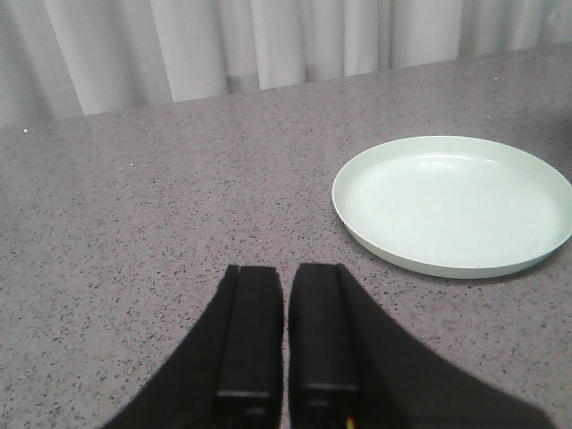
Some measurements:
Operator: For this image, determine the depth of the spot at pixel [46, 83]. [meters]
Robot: Somewhere near 0.661 meters.
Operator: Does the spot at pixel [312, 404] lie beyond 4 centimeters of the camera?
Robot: yes
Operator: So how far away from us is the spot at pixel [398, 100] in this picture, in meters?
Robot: Close to 0.561 meters.
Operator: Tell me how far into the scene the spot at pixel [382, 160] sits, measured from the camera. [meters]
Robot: The depth is 0.422 meters.
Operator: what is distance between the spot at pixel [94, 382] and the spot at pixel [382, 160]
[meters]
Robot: Best guess: 0.297 meters.
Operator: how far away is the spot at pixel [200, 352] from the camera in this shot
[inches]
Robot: It's roughly 3.0 inches from the lens.
